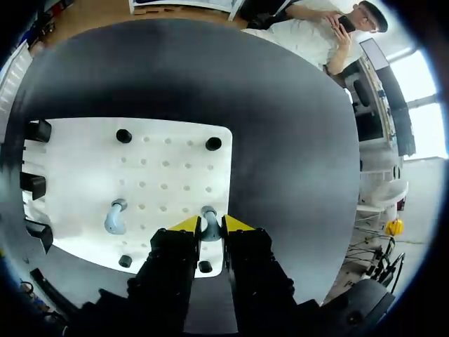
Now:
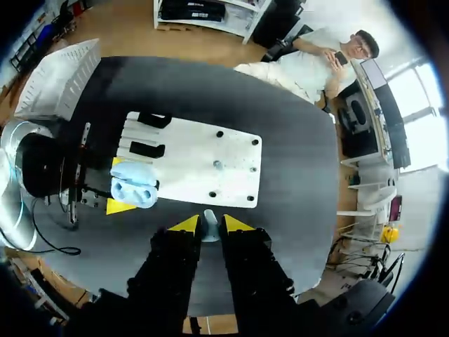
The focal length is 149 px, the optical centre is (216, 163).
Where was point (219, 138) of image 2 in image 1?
[126, 144]
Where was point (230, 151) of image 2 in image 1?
[150, 172]
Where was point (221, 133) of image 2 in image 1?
[124, 133]
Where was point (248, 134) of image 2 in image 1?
[199, 126]
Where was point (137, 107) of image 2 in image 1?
[38, 111]
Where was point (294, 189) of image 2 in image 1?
[300, 223]
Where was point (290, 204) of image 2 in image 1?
[291, 250]
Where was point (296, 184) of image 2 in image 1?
[305, 215]
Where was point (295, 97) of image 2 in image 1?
[297, 58]
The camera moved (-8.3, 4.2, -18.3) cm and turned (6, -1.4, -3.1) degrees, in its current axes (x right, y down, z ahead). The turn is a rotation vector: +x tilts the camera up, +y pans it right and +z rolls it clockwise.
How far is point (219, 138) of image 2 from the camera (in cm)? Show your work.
Same point in image 1: (126, 144)
Lens distortion: too large to triangulate
Depth by eye ~ 30.1 cm
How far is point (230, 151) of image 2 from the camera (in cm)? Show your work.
Same point in image 1: (150, 172)
Lens distortion: too large to triangulate
Depth by eye ~ 30.3 cm
